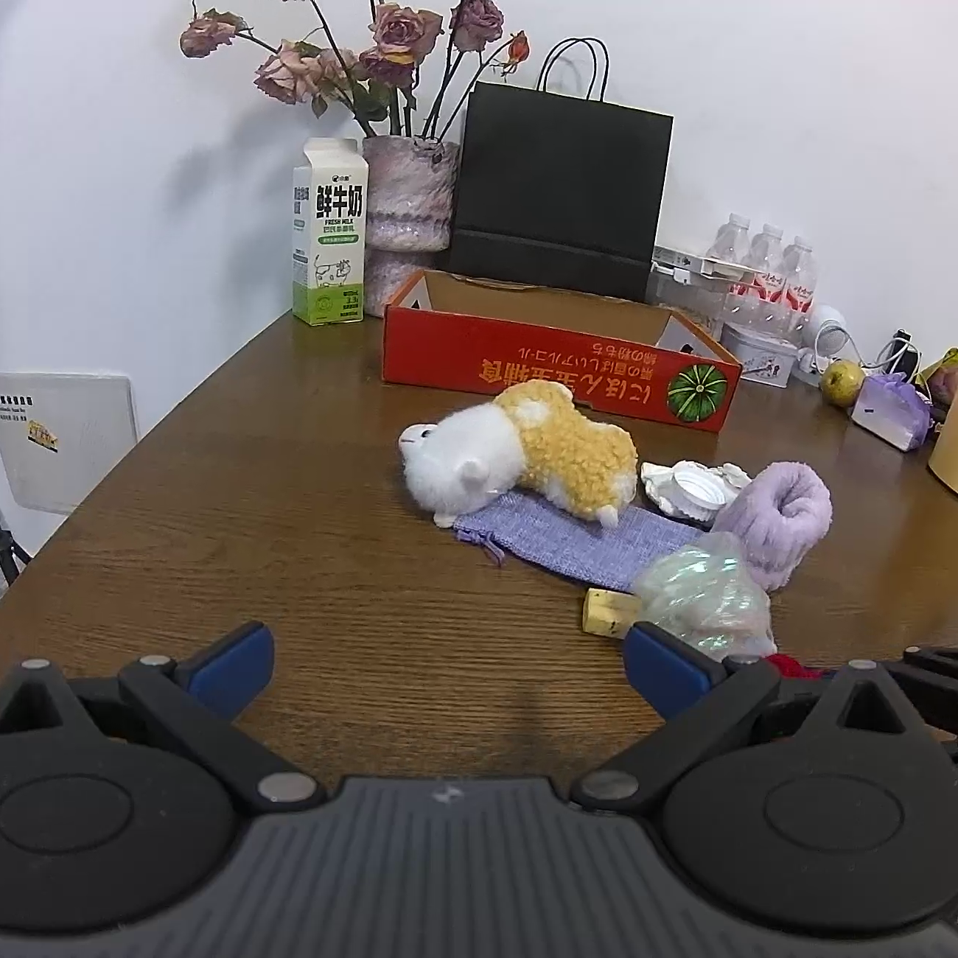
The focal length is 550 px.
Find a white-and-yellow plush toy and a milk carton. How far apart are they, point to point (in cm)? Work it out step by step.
White-and-yellow plush toy: at (528, 437), depth ≈ 31.0 cm
Milk carton: at (331, 181), depth ≈ 55.2 cm
Gap in the image plane ≈ 37.4 cm
Depth gap = 55.2 - 31.0 = 24.2 cm
Distance = √(gap in the image plane² + depth gap²) = √(37.4² + 24.2²) = 44.5 cm
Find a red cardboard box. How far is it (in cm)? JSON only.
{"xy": [638, 360], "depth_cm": 45.2}
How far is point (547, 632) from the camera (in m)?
0.246
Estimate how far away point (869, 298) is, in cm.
71.0
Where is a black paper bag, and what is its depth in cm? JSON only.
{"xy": [561, 184], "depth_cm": 59.2}
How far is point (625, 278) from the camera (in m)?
0.639
